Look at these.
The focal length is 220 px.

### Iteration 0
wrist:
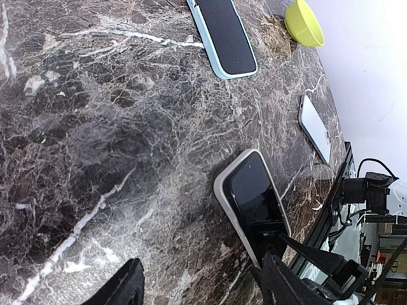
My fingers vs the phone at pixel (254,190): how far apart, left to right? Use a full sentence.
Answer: The side offset from the fingertips to the phone at pixel (254,190) works out to 57 mm to the right.
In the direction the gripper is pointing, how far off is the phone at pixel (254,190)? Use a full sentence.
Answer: The approach-axis offset between the TCP and the phone at pixel (254,190) is 127 mm.

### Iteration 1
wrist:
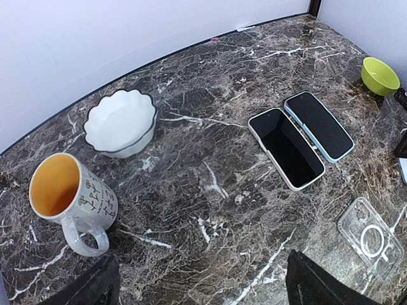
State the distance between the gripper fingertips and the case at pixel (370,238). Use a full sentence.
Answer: Measured from the fingertips, the case at pixel (370,238) is 341 mm away.

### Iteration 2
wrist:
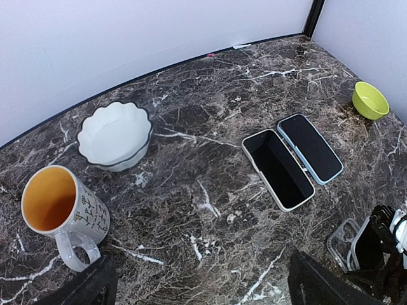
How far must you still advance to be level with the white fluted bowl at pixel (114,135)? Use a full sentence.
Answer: Moving straight along its axis, the tool tip reaches the level of the white fluted bowl at pixel (114,135) after 305 mm.
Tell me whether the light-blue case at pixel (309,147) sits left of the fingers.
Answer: no
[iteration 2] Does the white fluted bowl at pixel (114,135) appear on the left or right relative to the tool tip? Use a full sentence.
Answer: Relative to the end effector, the white fluted bowl at pixel (114,135) falls on the left.
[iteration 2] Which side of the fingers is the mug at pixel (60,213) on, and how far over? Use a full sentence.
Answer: The left-right offset of the mug at pixel (60,213) with respect to the end effector is 205 mm to the left.
